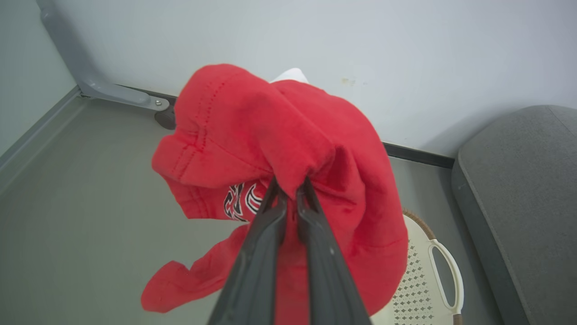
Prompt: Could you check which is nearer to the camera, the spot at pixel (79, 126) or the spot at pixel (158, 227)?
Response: spot at pixel (158, 227)

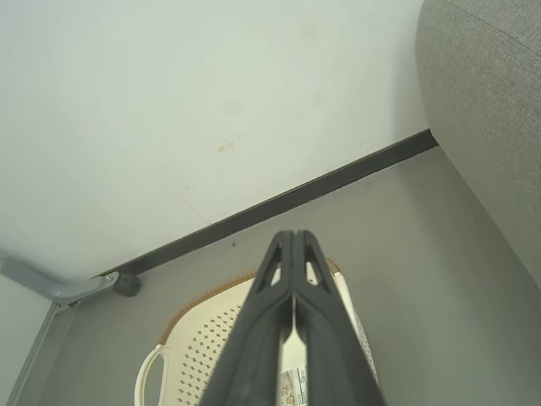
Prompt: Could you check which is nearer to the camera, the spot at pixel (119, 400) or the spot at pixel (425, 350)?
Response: spot at pixel (425, 350)

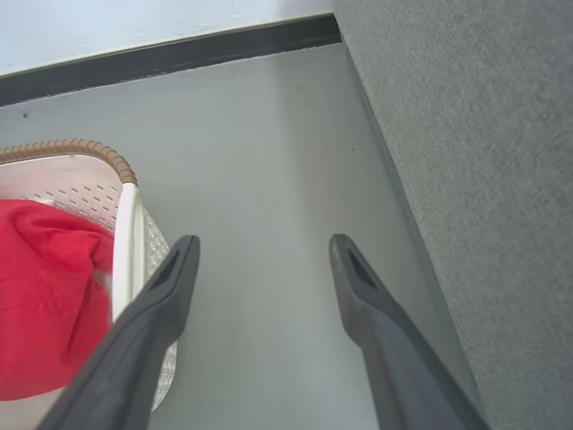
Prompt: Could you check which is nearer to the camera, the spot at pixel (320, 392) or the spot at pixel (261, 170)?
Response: spot at pixel (320, 392)

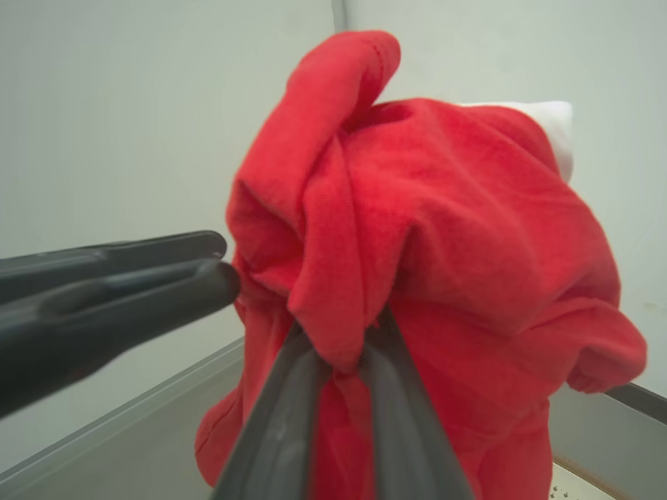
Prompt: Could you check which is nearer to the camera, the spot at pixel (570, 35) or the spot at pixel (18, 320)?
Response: spot at pixel (18, 320)

